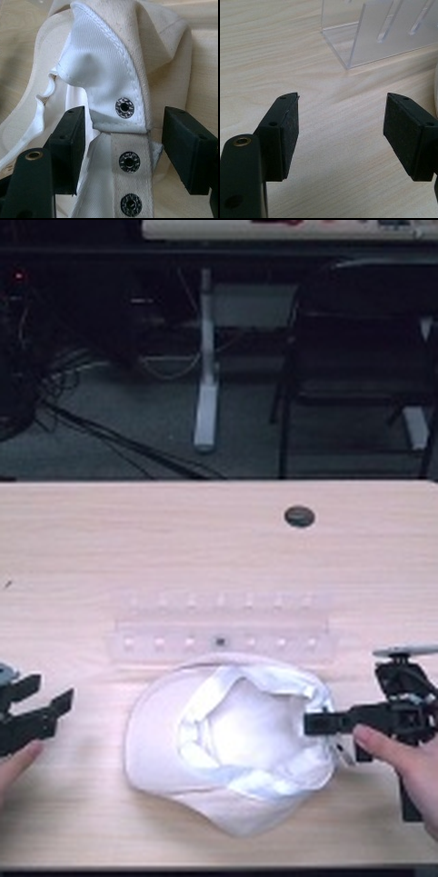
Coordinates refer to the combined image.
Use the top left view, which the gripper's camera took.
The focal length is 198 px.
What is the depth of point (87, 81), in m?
0.088
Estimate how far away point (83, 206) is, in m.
0.105
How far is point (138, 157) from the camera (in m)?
0.082
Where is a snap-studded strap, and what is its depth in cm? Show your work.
Location: (127, 159)
Opposite edges: (114, 176), (151, 174)
Span in the image = √((151 - 114)² + (176 - 174)²) = 37 px
True span ≈ 1.5 cm
Distance = focal length × true span / span in the image = 198 × 1.5 / 37 = 8.0 cm
